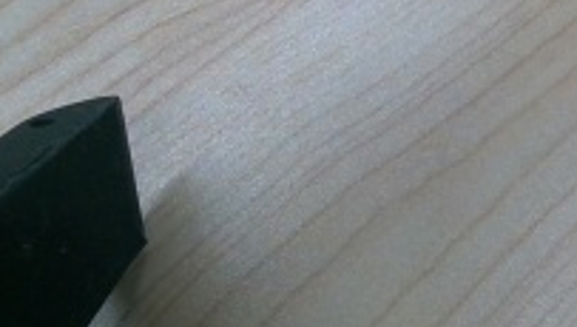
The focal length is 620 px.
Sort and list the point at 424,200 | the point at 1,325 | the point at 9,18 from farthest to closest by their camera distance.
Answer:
1. the point at 9,18
2. the point at 424,200
3. the point at 1,325

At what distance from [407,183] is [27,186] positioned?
5.4 centimetres

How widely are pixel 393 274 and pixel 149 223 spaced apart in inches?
1.53

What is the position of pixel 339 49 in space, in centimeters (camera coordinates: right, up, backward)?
(0.9, 2.0, -10.7)

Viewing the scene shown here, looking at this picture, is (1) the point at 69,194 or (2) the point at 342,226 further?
(2) the point at 342,226

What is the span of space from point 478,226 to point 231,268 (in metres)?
0.038

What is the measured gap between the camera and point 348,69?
4.15 inches

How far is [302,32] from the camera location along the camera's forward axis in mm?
109

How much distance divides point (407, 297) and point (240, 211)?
2.9 centimetres

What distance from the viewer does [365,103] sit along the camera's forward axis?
103 mm

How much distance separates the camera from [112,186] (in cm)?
8.2

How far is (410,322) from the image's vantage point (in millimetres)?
90

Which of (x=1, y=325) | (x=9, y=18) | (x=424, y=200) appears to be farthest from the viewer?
(x=9, y=18)

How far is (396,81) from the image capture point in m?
0.103

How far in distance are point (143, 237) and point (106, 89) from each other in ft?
0.093

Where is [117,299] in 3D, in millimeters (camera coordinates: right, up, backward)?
(-25, -20, -98)

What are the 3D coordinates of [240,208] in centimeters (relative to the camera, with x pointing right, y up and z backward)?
(-0.7, -0.7, -10.0)

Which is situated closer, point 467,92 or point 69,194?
point 69,194

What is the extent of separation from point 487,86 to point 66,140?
0.212 feet

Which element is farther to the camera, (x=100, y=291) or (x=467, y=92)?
(x=467, y=92)

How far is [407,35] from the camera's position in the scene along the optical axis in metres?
0.106

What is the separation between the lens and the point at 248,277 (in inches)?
3.78

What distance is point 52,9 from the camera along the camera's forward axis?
119mm
